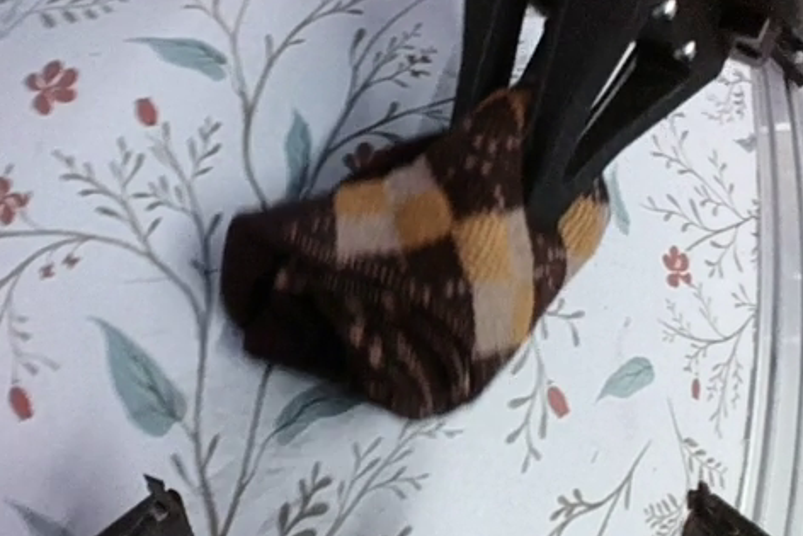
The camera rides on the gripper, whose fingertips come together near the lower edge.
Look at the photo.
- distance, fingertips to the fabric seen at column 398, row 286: 4.7 centimeters
